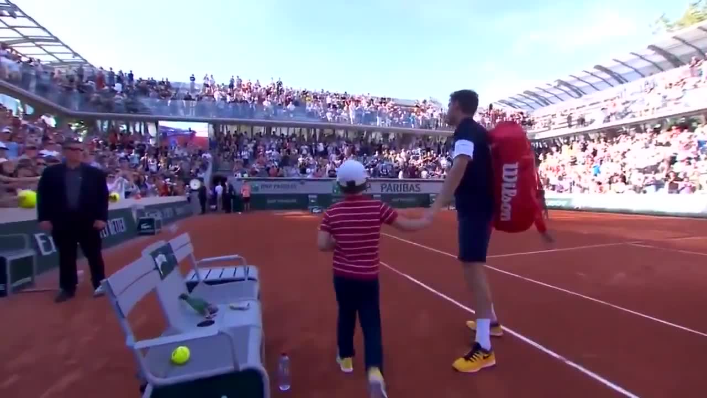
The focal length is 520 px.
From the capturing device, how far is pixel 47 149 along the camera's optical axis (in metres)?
15.0

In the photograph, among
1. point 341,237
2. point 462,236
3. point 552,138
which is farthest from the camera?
point 552,138

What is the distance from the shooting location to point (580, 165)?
3447 cm

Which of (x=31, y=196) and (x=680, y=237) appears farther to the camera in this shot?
(x=680, y=237)

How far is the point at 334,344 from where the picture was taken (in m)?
4.92

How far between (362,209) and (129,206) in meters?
13.5

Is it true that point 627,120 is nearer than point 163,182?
No

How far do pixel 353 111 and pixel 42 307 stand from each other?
31.7 meters

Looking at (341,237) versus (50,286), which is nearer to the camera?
(341,237)

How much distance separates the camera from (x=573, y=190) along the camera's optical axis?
32406 millimetres

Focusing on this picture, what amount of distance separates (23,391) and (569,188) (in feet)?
109

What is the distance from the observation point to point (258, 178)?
3083 centimetres

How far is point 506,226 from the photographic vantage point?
13.1 feet

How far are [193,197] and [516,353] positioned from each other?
24.9 metres

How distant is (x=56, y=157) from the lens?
13.7 m

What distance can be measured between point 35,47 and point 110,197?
16086 mm

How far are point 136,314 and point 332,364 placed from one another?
2.97 metres

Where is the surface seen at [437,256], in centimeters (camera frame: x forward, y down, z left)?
(1049, 117, -170)

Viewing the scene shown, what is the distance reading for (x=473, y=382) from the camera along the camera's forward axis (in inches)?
155

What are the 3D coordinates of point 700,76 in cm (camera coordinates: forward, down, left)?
(2923, -690, -1957)

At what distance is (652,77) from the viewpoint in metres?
34.2

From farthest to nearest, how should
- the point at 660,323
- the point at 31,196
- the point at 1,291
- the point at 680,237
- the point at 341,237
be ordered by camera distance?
the point at 680,237 → the point at 31,196 → the point at 1,291 → the point at 660,323 → the point at 341,237

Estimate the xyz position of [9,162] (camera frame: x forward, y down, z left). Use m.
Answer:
(10.62, -0.75, 7.04)
